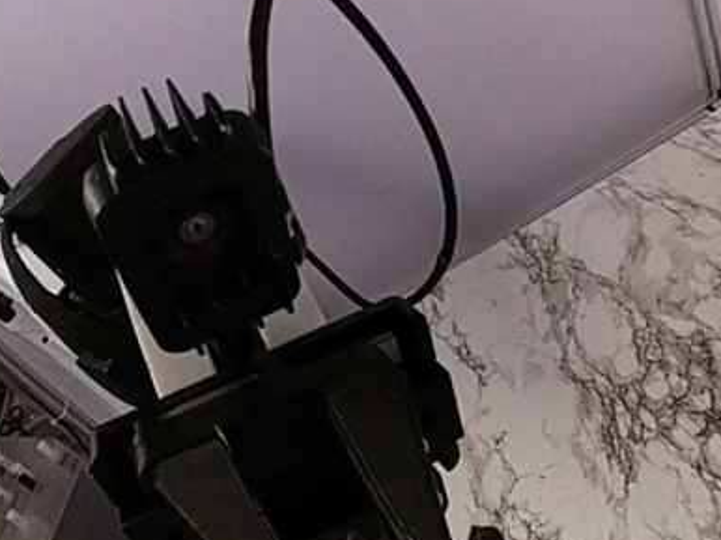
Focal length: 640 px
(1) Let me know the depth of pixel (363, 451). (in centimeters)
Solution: Roughly 14.6 centimeters
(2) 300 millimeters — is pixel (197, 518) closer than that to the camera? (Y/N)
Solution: Y
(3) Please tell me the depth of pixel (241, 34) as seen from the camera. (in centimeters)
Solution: Roughly 63.2 centimeters
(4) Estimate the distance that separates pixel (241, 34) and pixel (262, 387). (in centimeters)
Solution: Roughly 54.8 centimeters
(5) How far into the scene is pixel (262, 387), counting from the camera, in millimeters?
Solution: Roughly 167 millimeters
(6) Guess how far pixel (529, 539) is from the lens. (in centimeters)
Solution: Roughly 49.1 centimeters
